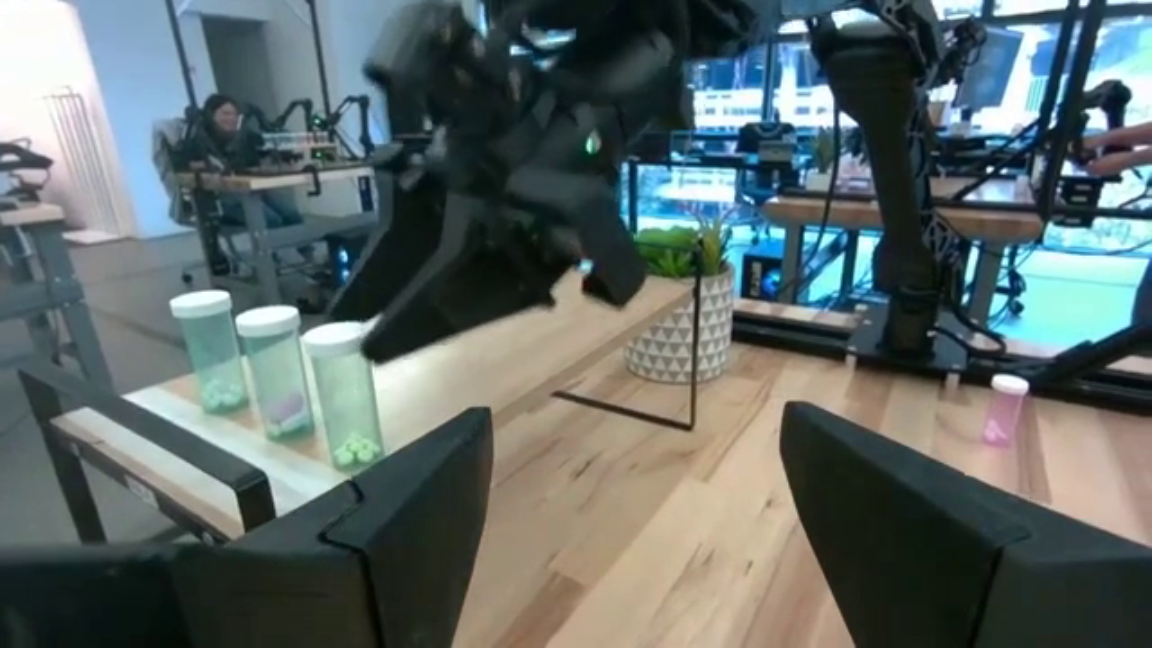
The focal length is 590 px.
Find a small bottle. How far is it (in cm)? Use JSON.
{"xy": [265, 324], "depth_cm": 26.7}
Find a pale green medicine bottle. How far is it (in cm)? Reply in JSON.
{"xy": [342, 369], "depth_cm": 24.6}
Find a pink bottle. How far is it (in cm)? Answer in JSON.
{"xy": [1010, 386], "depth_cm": 52.9}
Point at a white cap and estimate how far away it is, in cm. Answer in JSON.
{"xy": [209, 303], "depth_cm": 29.6}
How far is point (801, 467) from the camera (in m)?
0.098
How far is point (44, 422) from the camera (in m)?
0.296
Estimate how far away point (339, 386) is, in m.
0.248
